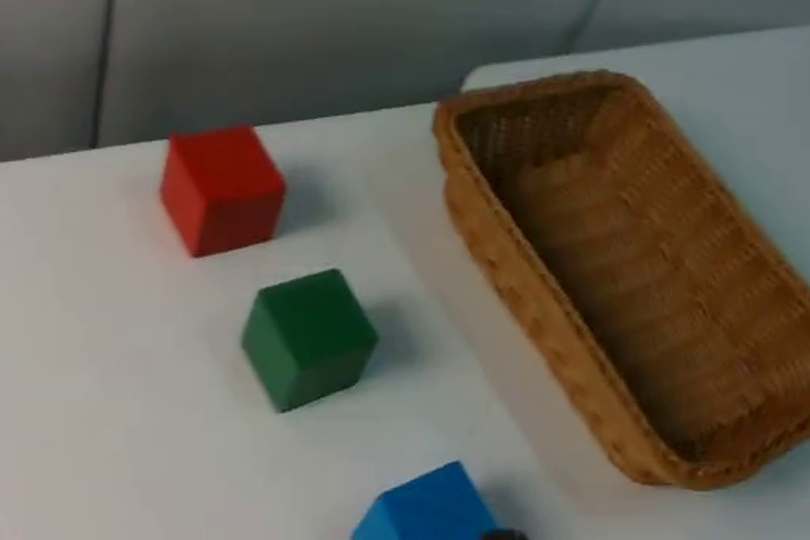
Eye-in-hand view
Q: If a lid made to fit the basket at pixel (x=703, y=361) were put over the green cube at pixel (x=308, y=334), would it be too small?
A: no
Q: Would a sleeve tailored to the green cube at pixel (x=308, y=334) be too loose on the basket at pixel (x=703, y=361)?
A: no
Q: Scrolling through this picture from its lower end, which of the blue cube at pixel (x=420, y=529) or the green cube at pixel (x=308, y=334) do you come across first?
A: the blue cube
Q: Ranking the objects by how close they appear to the image's bottom edge, closest first, does the blue cube at pixel (x=420, y=529) rank above the green cube at pixel (x=308, y=334)?
A: yes
